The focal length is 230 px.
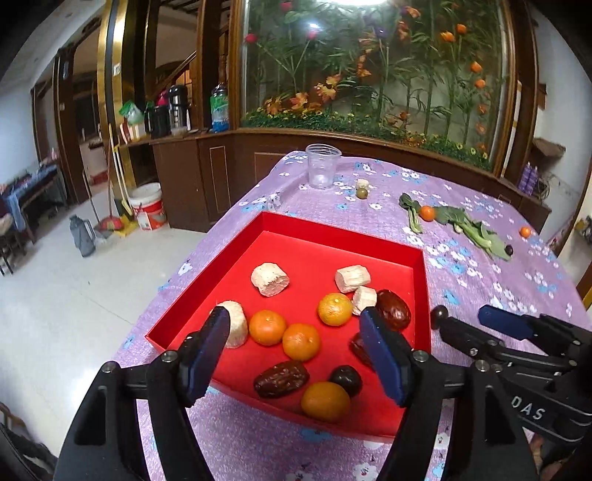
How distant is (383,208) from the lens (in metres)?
0.42

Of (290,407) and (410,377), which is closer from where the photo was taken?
(410,377)

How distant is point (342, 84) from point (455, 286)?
4.161 feet

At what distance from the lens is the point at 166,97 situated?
126.0 cm

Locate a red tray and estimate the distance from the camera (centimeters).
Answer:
(344, 231), 29.7 centimeters

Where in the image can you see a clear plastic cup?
(322, 165)

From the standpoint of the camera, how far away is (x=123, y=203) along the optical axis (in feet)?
5.13

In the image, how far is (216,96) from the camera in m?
1.11

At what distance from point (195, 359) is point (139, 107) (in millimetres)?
2167

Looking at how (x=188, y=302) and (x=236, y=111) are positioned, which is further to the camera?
(x=236, y=111)

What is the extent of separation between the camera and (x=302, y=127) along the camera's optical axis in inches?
48.53

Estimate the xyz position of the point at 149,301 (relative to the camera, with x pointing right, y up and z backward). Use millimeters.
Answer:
(-830, -296, -1079)

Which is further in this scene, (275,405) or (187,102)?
(187,102)

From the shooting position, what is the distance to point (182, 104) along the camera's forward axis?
1302 mm

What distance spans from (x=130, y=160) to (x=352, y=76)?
1800 mm

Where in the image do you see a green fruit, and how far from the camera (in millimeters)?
[362,192], 445 millimeters

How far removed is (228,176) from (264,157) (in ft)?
0.96

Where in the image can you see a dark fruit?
(509,250)

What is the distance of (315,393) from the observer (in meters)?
0.14

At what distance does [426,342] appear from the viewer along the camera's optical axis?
0.17 metres

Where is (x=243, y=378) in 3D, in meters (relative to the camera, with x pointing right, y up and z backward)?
(-0.044, -0.110, -0.168)
